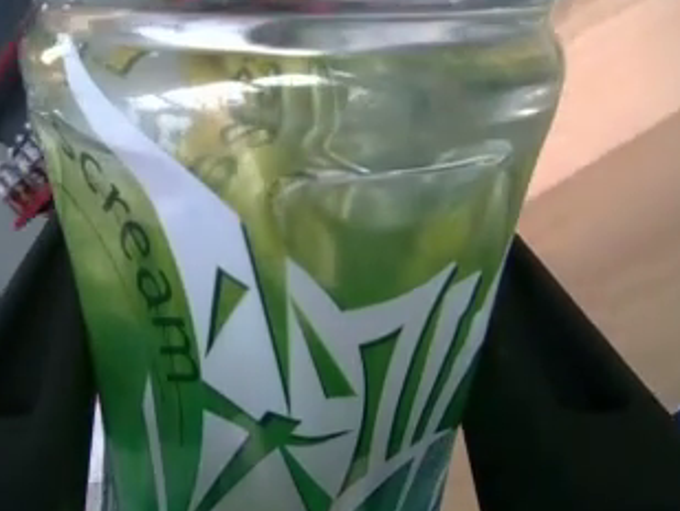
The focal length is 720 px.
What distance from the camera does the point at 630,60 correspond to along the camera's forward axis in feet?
1.61

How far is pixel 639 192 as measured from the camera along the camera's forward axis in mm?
465

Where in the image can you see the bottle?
(284, 272)

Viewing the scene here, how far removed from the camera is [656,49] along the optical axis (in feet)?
1.59

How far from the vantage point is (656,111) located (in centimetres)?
50.5

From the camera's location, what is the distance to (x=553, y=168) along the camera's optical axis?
0.55 m

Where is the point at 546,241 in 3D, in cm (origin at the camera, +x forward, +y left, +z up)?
(49.9, -13.2, 1.0)

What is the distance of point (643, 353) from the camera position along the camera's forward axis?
1.196 ft

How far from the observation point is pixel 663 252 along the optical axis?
40.9 centimetres

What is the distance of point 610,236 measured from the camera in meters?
0.45
